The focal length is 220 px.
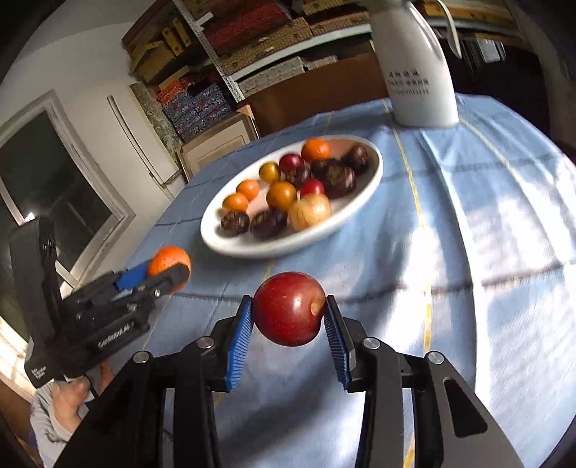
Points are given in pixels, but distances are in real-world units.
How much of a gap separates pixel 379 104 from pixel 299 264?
0.52 m

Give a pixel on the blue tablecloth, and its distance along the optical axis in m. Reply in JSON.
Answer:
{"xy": [450, 234], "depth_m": 0.158}

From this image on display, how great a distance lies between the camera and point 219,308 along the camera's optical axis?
0.22 m

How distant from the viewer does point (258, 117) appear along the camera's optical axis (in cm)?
112.0

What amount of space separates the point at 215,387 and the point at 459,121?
501 millimetres

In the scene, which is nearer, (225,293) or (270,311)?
(270,311)

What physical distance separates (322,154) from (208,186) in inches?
13.30

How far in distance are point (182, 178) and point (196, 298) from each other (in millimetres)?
1505

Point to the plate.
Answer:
(374,169)

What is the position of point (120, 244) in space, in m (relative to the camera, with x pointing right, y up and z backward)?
(-0.994, 0.003, -1.023)

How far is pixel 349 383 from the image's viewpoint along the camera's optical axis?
0.06m

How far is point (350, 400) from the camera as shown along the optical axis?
111mm

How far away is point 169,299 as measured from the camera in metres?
0.27

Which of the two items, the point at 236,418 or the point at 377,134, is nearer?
the point at 236,418

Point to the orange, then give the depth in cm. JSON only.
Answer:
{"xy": [168, 261], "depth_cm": 17.5}

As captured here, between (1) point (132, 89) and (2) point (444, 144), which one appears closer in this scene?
(2) point (444, 144)

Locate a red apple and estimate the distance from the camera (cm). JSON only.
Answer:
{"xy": [288, 307], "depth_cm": 10.3}

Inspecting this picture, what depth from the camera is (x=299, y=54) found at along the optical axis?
87.3cm

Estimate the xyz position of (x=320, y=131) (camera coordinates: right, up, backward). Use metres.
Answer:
(0.074, 0.271, -0.475)

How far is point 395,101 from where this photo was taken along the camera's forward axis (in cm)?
31.8

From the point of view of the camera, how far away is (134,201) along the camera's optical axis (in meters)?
1.13
